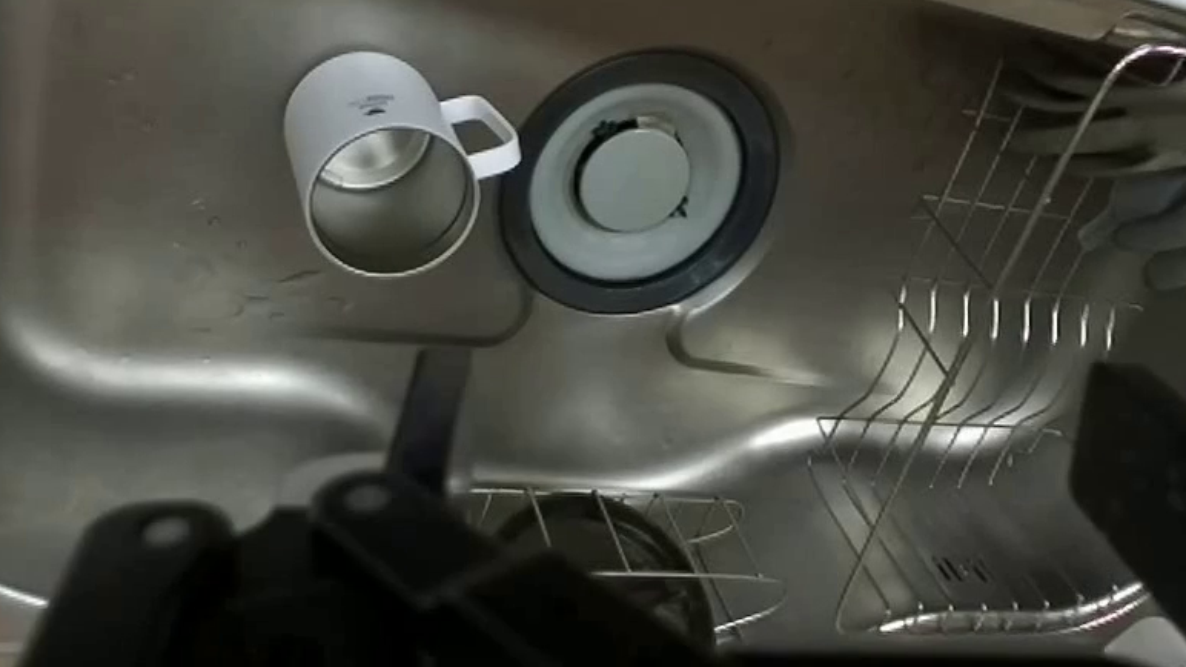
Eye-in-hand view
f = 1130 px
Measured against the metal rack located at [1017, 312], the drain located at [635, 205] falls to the left in the image.
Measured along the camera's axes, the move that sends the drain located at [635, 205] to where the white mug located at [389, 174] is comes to 14.4 cm left, 1.2 cm up and 10.1 cm back.
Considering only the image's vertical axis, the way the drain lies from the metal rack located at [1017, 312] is up.
